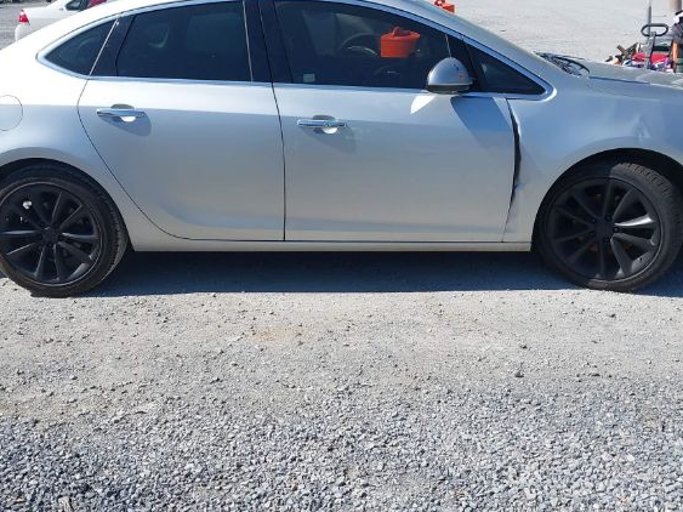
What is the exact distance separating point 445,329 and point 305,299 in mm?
837

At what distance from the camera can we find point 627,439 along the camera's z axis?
321cm

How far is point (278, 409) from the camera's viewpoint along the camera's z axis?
11.3ft

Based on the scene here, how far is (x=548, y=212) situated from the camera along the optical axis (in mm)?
4509

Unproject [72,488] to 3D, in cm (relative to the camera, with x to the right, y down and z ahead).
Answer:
(-97, 83, 292)

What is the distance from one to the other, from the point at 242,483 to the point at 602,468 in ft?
4.33

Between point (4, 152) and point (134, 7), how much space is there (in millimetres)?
1075

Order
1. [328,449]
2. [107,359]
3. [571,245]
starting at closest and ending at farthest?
[328,449], [107,359], [571,245]

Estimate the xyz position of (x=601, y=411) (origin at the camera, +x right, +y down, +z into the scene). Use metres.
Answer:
(1.07, 0.64, 3.41)

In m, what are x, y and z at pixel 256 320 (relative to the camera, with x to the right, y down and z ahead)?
(-0.45, 0.34, 4.26)

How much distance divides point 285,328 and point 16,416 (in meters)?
1.38

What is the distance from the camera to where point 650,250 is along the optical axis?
4.45 metres

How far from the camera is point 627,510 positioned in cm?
282

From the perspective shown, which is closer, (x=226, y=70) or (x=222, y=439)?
(x=222, y=439)

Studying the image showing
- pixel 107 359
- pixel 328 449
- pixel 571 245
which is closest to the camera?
pixel 328 449

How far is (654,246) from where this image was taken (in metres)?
4.43

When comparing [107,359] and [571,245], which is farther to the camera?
[571,245]

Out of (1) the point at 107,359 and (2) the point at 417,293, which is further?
(2) the point at 417,293

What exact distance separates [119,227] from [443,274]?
1.91m

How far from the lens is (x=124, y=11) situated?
14.6 feet

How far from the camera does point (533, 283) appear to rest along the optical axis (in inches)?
186

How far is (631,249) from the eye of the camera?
14.8ft

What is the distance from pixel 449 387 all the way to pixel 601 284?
1413 millimetres
